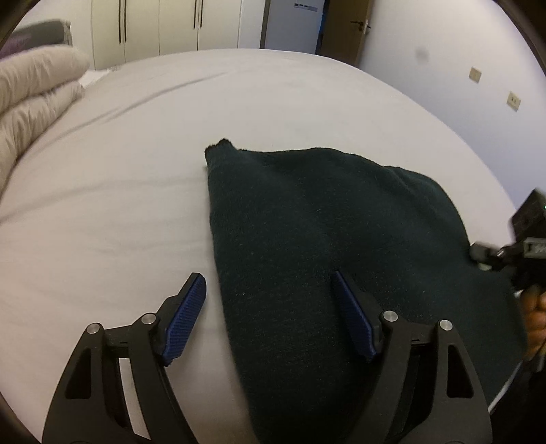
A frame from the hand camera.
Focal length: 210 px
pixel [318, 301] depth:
0.103 metres
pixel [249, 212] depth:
0.131 metres
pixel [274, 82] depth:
0.321 metres
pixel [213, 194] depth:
0.147 metres
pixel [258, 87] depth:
0.297 metres
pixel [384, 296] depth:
0.106 metres
